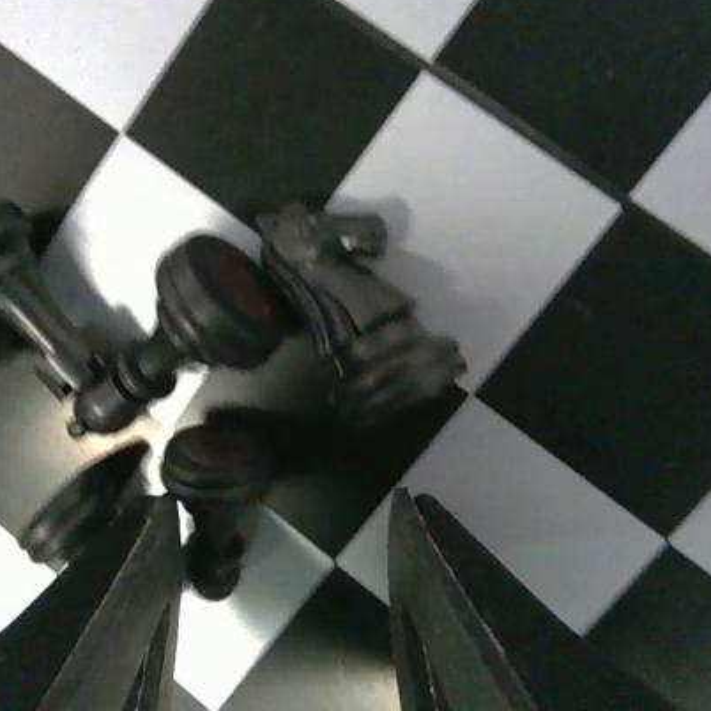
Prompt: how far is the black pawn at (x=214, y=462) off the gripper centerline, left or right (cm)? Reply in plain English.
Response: The off-center distance of the black pawn at (x=214, y=462) from the gripper centerline is 1 centimeter to the left.

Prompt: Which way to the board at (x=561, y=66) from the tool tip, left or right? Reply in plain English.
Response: The side of the gripper that the board is on is the right.

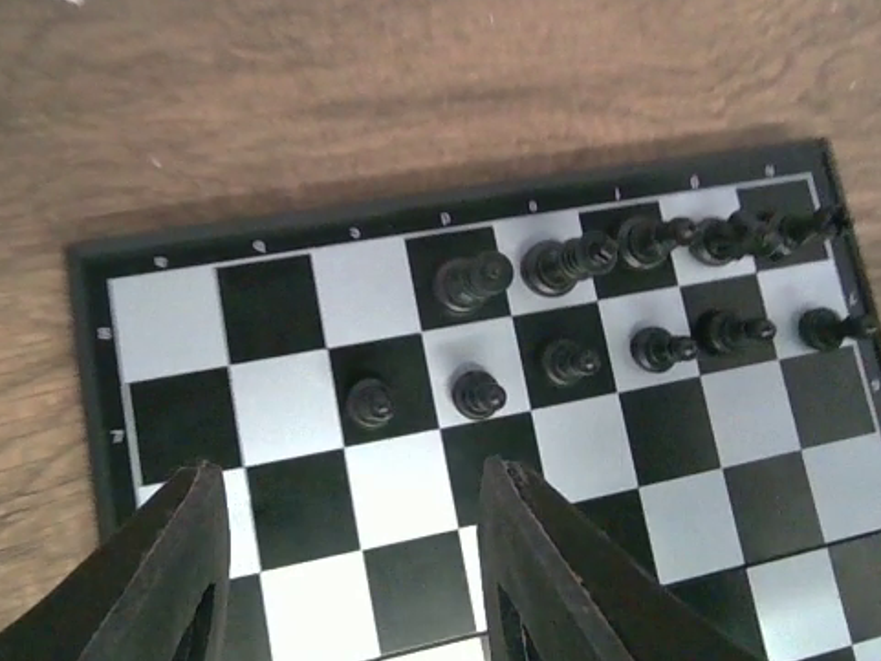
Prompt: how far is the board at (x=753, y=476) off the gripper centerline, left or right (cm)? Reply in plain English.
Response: The off-center distance of the board from the gripper centerline is 14 centimeters to the right.

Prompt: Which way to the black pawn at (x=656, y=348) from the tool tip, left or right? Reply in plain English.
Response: The side of the gripper that the black pawn at (x=656, y=348) is on is the right.

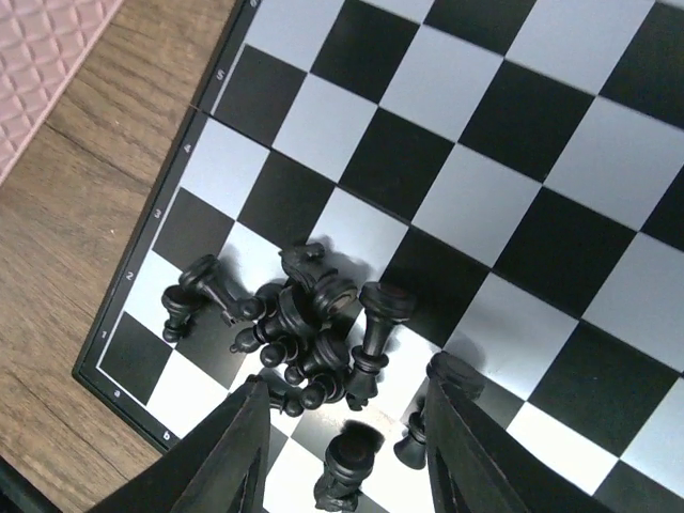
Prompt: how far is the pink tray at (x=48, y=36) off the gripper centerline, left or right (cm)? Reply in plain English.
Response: The off-center distance of the pink tray from the gripper centerline is 14 centimeters to the left.

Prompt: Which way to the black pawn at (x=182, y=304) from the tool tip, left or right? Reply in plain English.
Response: The side of the gripper that the black pawn at (x=182, y=304) is on is the left.

